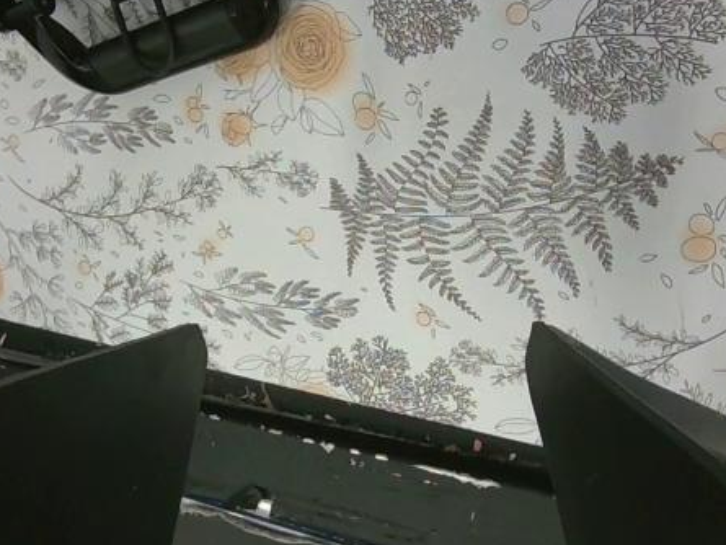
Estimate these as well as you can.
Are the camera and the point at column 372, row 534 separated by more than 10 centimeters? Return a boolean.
true

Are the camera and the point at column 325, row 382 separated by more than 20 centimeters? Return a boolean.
true

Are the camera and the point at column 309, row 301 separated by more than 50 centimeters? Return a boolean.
false

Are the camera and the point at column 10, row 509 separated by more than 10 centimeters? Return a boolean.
false

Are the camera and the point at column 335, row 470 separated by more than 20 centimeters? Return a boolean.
true

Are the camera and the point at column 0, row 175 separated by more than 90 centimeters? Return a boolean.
false

